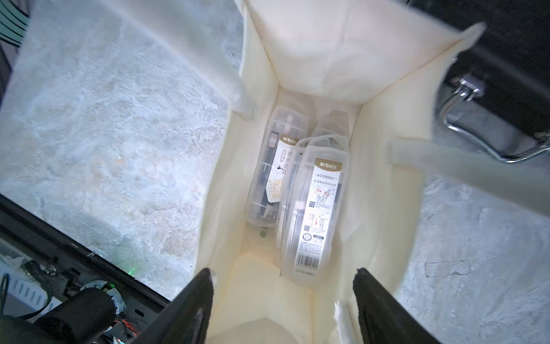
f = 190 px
Out of point <291, 269> and point <90, 275>, which one is the farther away? Answer: point <90, 275>
Looking at this photo, would you say point <491, 80> is nearer to the camera than point <488, 128>? Yes or no? Answer: yes
Tell me how far into the scene point <503, 312> sits, measured from the camera. Answer: 24.9 centimeters
Give me the range from the camera to point <272, 213>. Answer: 21.7 centimeters
From where this photo was taken, how far away is point <125, 19>? Answer: 26.3 centimeters
